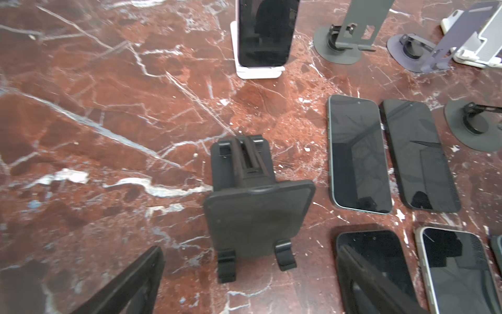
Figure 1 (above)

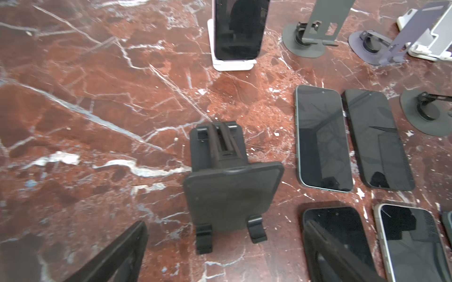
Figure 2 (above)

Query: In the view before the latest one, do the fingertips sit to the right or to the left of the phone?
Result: left
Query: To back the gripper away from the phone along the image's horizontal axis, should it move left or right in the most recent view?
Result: left
